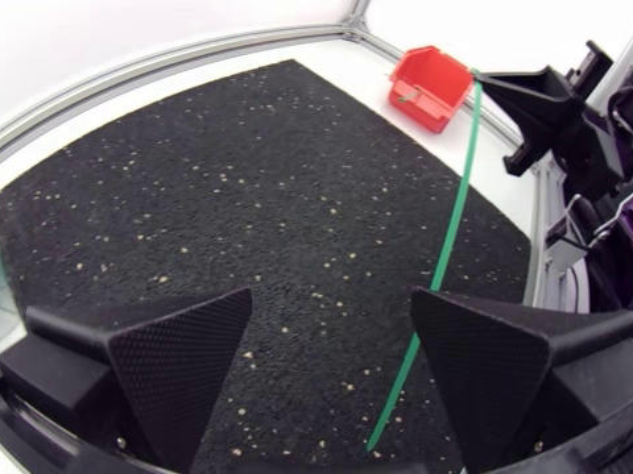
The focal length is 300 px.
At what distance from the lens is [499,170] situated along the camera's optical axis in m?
0.563

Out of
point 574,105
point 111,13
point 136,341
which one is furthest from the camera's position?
point 111,13

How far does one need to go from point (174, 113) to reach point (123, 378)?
40.0cm

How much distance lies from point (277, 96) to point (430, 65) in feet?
1.416

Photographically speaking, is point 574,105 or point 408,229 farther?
point 408,229

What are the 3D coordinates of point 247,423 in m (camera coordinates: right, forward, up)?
(-0.056, 0.199, -0.148)

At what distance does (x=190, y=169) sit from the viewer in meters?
0.317

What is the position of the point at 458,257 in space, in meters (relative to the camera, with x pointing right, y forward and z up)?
(0.184, 0.360, -0.029)

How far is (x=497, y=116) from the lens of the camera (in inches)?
26.14

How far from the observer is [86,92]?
315 millimetres

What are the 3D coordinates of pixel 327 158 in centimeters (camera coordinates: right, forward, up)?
(1.5, 39.2, 10.5)

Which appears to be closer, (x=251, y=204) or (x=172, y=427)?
(x=172, y=427)

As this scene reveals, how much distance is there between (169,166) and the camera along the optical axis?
31.1 cm

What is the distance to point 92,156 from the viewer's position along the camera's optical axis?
0.284 meters

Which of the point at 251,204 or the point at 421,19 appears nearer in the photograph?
the point at 251,204

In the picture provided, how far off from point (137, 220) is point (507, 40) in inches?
34.17

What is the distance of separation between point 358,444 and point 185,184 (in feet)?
1.013

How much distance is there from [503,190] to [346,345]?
47.5 cm

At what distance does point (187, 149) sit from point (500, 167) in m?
0.624

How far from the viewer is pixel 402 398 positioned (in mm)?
242

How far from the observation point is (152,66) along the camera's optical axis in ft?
1.262

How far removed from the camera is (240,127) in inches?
14.90

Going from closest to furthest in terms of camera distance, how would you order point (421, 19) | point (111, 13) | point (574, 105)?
point (574, 105) < point (111, 13) < point (421, 19)
